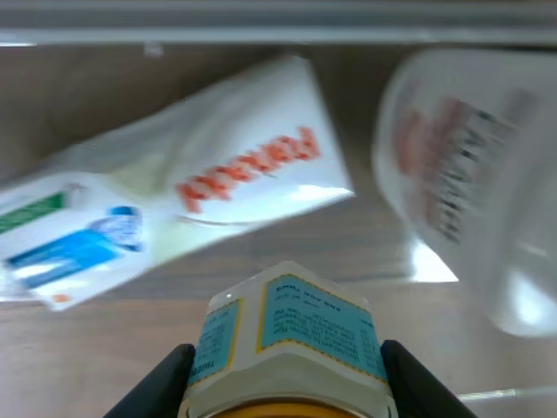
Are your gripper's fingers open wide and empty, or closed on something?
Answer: Closed on something
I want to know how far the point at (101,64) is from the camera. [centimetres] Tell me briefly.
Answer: 16.0 cm or so.
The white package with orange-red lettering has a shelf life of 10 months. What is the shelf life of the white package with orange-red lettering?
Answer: 10 months
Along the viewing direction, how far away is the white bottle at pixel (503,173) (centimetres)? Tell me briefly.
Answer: Maybe 9.9 cm.
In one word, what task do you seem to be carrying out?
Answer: Grasping
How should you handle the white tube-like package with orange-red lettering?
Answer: Grip gently, avoid squeezing
